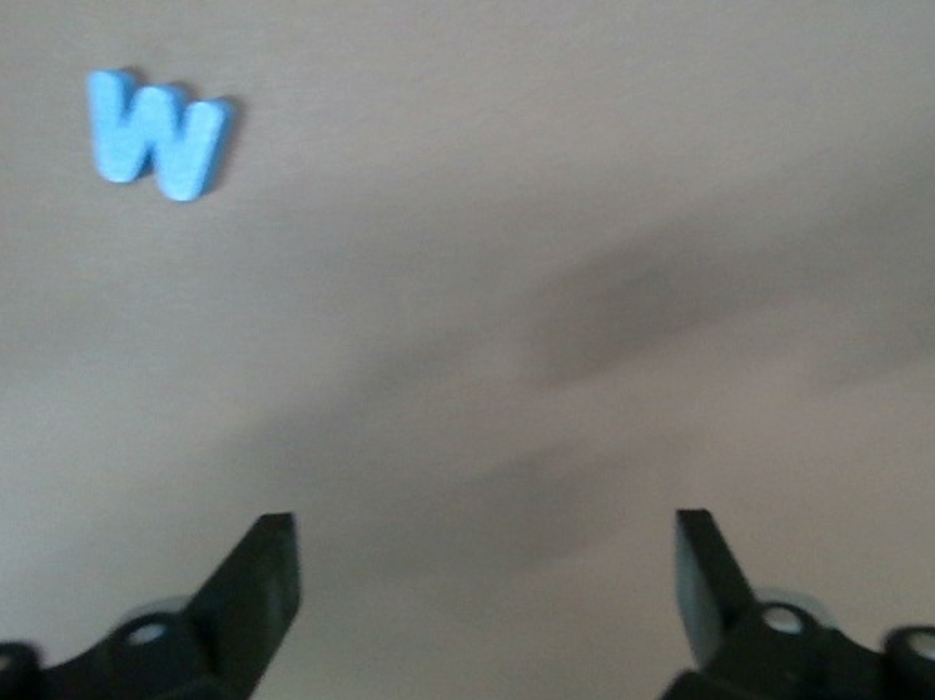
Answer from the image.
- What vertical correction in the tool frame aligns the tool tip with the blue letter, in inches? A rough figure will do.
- 4 in up
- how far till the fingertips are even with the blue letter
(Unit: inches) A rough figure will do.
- 2 in
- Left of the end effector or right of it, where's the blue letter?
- Left
